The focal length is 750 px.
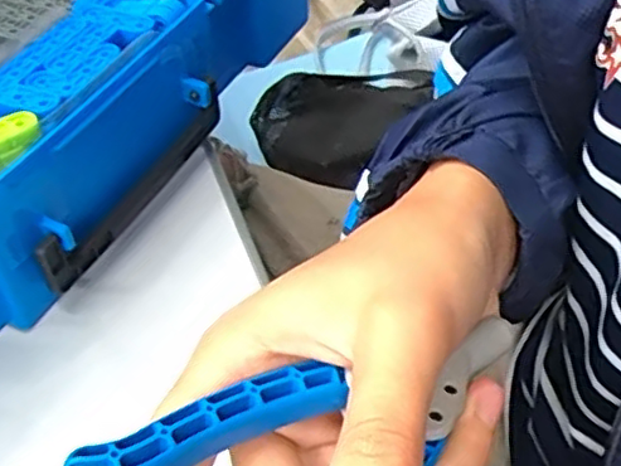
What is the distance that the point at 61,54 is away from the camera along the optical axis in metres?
0.305

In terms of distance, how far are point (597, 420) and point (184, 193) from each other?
193 millimetres

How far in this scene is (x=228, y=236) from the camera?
1.061ft

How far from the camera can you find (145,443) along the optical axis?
0.578 ft

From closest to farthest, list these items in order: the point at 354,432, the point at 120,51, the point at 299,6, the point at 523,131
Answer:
the point at 354,432 → the point at 523,131 → the point at 120,51 → the point at 299,6

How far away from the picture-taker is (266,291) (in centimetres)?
21.7

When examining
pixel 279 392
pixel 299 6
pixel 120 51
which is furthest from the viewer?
pixel 299 6

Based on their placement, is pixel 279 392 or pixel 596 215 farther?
pixel 596 215

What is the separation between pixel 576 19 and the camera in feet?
0.762

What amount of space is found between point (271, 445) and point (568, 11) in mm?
157

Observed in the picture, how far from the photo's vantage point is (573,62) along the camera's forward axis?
24.4cm

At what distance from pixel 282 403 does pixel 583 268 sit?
5.62 inches

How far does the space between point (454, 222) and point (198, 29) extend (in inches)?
6.64

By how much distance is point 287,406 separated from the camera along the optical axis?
196mm

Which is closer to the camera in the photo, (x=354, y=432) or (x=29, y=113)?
(x=354, y=432)

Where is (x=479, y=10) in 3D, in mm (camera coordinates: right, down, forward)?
(83, -109, 370)

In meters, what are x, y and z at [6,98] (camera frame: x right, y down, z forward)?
(-0.118, -0.052, 0.285)

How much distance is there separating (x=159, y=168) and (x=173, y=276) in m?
0.048

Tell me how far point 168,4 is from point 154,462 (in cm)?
21.9

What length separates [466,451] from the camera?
0.200m

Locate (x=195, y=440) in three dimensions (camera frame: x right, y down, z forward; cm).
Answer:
(-2.8, 5.0, 18.1)

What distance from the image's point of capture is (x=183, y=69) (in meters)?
0.326

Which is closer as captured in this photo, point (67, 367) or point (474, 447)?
point (474, 447)
